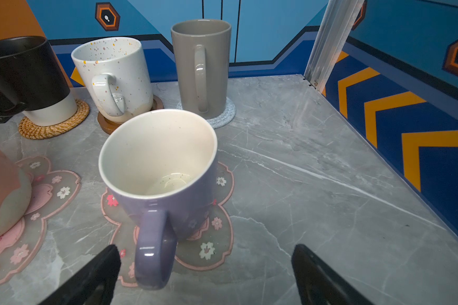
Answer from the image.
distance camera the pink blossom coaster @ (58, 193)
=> 8.3 inches
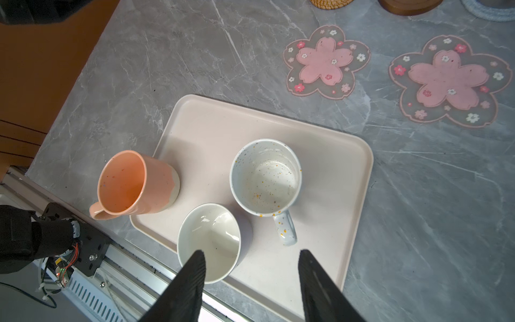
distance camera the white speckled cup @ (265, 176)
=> 12.2 inches
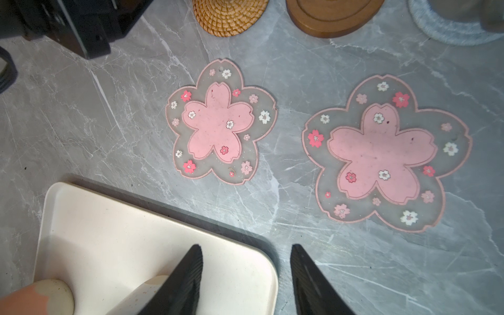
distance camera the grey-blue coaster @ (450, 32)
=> 6.8 inches
